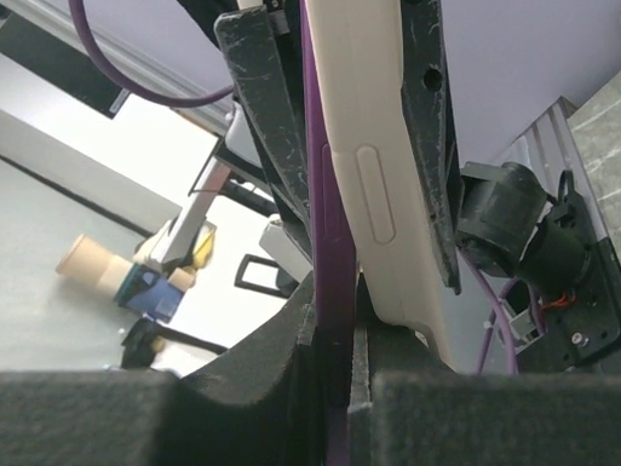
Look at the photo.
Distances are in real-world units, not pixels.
Judging from the image, how far is pixel <155, 334> from pixel <587, 125>? -> 247 cm
From the camera's point of view, is pixel <11, 101> or pixel <144, 338> farther away? -> pixel <11, 101>
Taking pixel <587, 125> as the reference, how far behind it is pixel <87, 367> in depth? -> 218 cm
